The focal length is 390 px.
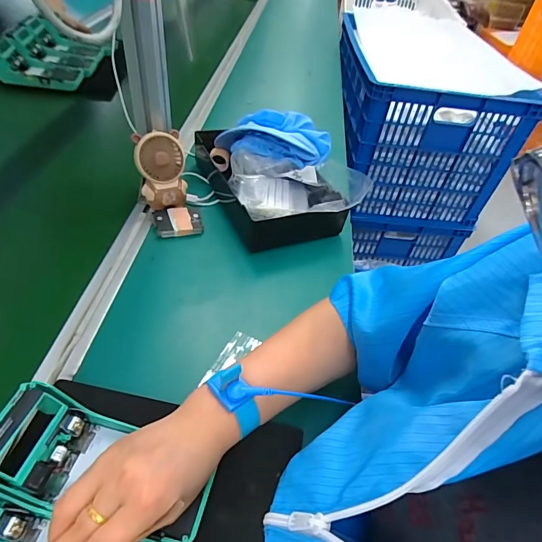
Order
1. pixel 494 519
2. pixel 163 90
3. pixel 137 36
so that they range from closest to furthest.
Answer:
1. pixel 494 519
2. pixel 137 36
3. pixel 163 90

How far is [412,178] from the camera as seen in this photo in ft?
3.703

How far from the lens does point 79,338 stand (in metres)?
0.428

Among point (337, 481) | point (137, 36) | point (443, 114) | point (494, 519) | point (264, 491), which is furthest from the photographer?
point (443, 114)

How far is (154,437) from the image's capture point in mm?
284

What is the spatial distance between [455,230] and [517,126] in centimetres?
33.5

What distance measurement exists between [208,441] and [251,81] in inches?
42.77

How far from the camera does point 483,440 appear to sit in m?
0.167

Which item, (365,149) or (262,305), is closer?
(262,305)

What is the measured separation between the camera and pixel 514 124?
39.54 inches

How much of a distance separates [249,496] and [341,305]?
18.8 cm

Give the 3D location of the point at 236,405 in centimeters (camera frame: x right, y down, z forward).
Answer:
(-2.7, 10.7, 30.4)

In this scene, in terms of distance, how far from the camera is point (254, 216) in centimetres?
58.5

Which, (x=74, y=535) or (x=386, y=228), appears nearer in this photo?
(x=74, y=535)

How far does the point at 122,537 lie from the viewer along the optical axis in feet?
0.769

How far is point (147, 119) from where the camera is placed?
1.808 feet

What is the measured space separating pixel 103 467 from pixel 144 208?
0.415 m

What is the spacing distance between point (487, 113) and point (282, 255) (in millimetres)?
744

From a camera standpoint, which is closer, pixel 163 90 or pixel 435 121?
pixel 163 90

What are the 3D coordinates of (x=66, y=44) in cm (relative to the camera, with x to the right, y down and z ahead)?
(-47.4, -52.2, 94.5)

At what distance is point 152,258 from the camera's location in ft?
1.779

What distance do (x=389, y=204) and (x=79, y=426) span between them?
1068 millimetres

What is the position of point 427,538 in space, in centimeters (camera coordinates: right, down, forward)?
(8.4, 14.3, 19.9)
